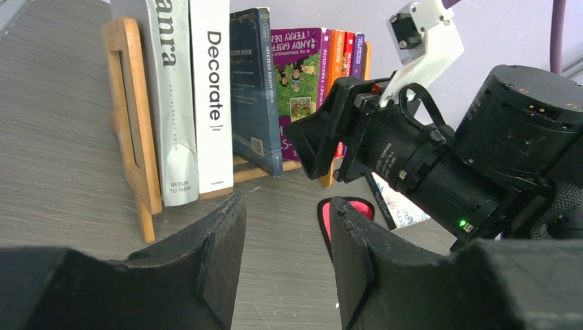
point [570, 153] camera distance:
162 mm
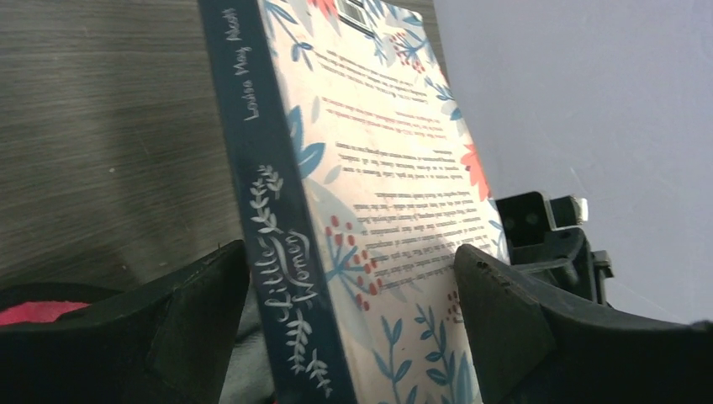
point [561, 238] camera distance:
231 mm
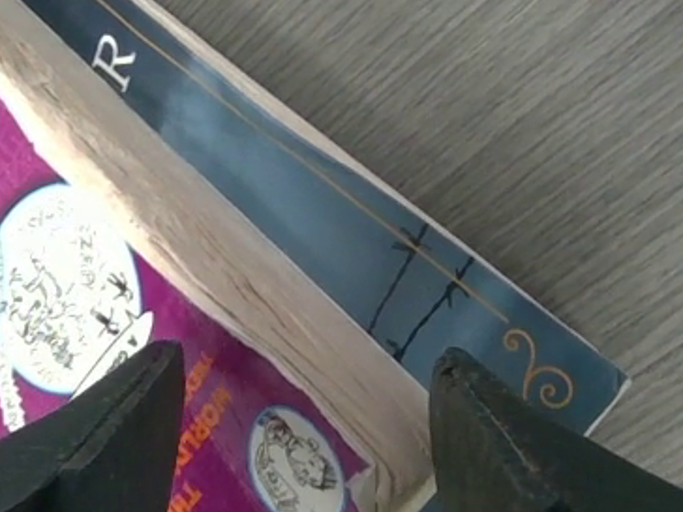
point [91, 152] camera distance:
161 mm
